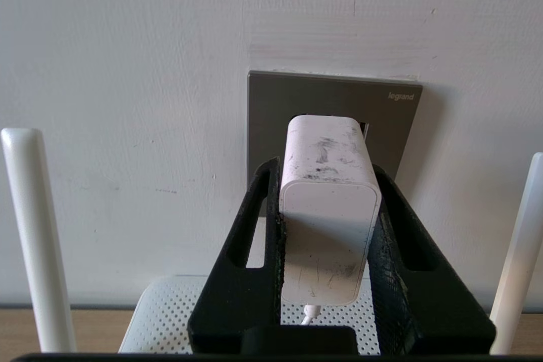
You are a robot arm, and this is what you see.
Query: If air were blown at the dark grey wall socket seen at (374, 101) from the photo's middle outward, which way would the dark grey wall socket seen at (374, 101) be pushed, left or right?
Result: Right
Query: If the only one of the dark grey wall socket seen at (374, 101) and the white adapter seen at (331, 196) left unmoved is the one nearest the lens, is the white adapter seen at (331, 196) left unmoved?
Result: Yes
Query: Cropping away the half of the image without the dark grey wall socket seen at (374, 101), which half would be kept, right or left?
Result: Right
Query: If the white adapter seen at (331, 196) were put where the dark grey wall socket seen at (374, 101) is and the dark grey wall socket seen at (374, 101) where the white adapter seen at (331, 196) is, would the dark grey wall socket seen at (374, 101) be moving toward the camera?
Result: Yes
